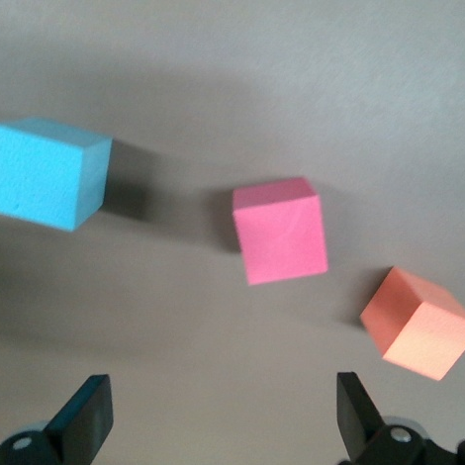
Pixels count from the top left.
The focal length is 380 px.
<question>Shove the light blue block near (46, 163) away from the pinkish-red block near (420, 328): does it go right or left in this picture?</question>
<answer>left</answer>
<question>If a strip of tape covers one side edge of the picture far enough to hide the light blue block near (46, 163) but not the pinkish-red block near (420, 328), which edge is it on: right or left?</question>
<answer>left</answer>
<question>Tearing strips off a print of this image starting at its top, which of the pinkish-red block near (420, 328) or the light blue block near (46, 163) is torn away first?</question>
<answer>the light blue block</answer>
